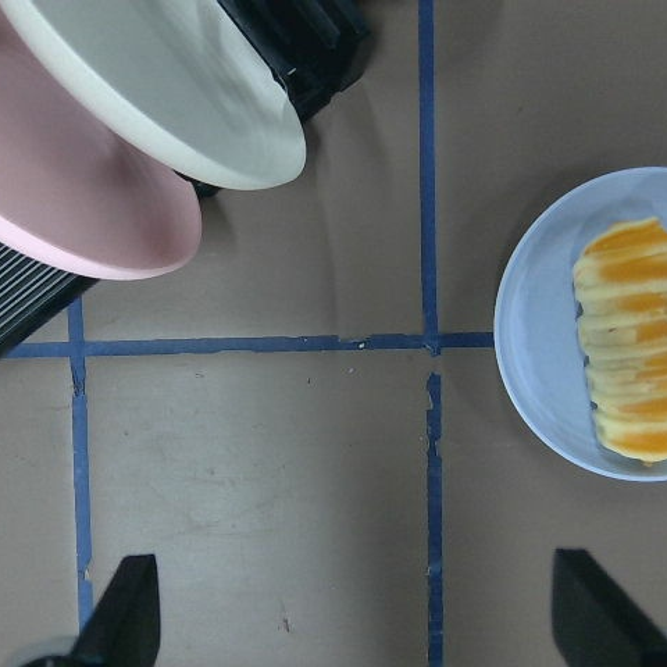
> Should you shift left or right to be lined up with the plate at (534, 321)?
Looks like right.
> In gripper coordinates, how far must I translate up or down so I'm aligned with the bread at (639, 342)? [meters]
The gripper's vertical error to the bread at (639, 342), expressed in its own frame, is 0.029 meters up.
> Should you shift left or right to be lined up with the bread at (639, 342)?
Looks like right.
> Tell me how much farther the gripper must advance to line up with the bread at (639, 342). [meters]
Roughly 0.231 meters.
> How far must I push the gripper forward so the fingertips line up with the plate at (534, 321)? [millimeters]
272 millimeters along the approach axis.
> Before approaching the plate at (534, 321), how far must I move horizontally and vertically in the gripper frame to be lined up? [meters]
Move the gripper 0.143 meters right and 0.038 meters up.
